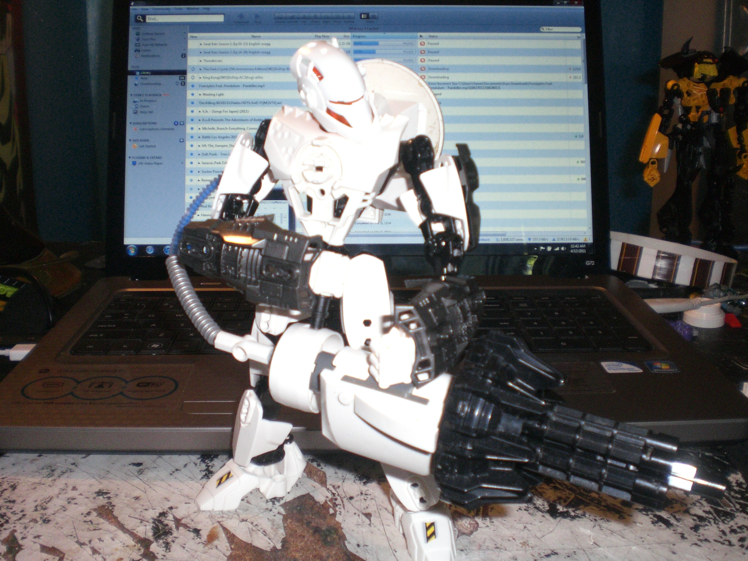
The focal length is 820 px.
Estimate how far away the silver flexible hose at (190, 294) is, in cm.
35.5
